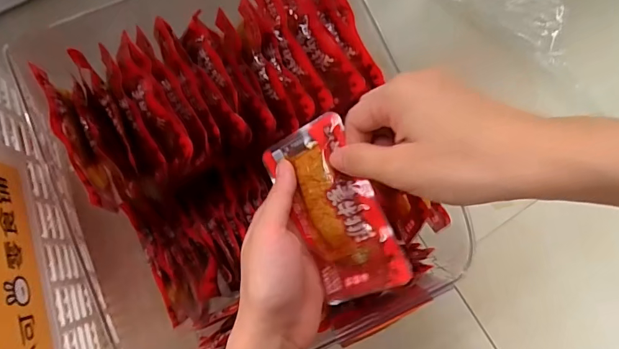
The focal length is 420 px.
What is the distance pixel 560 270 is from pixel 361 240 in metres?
0.274

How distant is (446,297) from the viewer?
416 mm

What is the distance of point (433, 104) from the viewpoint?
0.203 meters

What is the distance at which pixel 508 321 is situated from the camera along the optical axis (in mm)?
444

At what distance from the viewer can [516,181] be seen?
0.188 m

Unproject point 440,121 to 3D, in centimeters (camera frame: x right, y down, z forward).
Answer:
(6.2, -2.5, 19.7)

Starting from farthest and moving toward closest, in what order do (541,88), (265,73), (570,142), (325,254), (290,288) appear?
1. (541,88)
2. (265,73)
3. (325,254)
4. (290,288)
5. (570,142)

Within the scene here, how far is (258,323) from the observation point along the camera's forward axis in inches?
9.63

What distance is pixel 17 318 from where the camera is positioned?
0.259 m

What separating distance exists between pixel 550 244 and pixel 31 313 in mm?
456

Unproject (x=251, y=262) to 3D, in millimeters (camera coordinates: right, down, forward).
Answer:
(-35, 53, 251)

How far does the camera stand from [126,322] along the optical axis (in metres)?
0.407

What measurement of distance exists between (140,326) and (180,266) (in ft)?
0.359

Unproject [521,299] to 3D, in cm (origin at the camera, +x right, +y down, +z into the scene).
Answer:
(22.4, 13.2, 44.1)

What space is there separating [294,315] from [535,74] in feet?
1.256

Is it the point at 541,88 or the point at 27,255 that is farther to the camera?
the point at 541,88

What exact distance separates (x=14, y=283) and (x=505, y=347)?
44.4 centimetres

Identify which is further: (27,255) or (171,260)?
(171,260)

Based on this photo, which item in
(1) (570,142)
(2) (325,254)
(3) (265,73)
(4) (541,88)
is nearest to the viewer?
(1) (570,142)

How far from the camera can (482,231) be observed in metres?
0.451

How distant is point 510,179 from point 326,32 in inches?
7.72

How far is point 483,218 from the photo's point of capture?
44.8 centimetres
